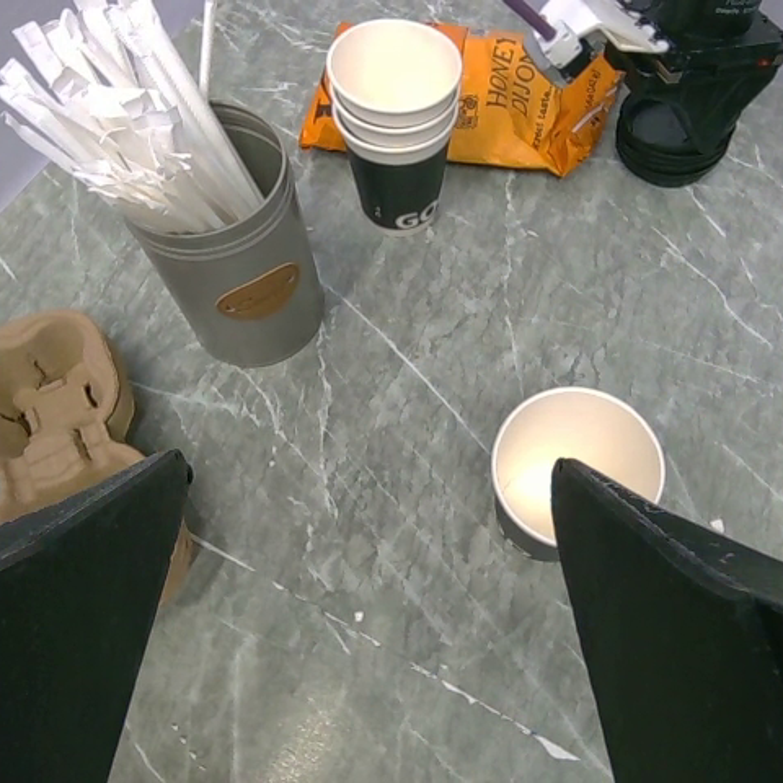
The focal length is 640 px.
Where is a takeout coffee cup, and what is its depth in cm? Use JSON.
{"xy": [586, 424], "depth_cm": 36.0}
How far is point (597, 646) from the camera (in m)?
0.116
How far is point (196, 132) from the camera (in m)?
0.360
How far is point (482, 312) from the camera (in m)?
0.497
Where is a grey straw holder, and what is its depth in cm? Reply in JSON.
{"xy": [242, 281], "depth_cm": 38.9}
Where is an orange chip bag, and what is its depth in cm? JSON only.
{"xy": [517, 121], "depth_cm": 54.0}
